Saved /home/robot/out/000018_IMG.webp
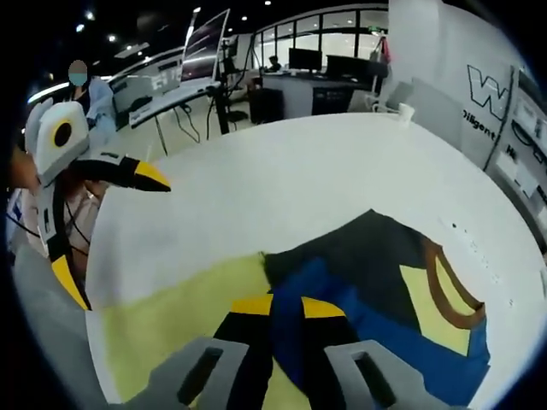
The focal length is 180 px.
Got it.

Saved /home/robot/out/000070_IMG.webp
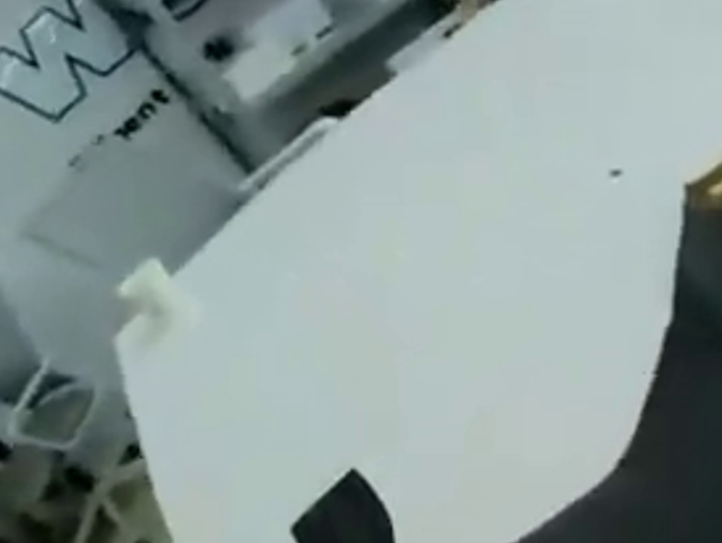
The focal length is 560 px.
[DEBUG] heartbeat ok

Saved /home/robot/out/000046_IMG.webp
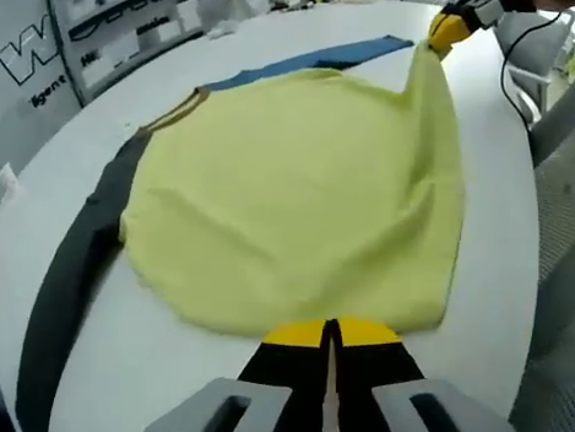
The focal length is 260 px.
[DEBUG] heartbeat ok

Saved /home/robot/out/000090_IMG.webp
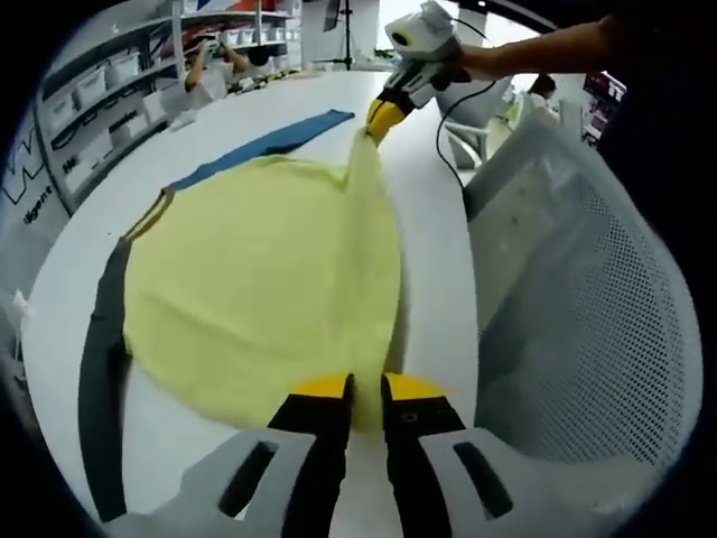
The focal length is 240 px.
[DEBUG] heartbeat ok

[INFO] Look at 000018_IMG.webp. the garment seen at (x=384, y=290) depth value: 14.9 centimeters.
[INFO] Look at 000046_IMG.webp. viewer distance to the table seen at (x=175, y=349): 14.2 centimeters.
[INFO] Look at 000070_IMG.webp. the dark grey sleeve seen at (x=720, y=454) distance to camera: 22.5 centimeters.
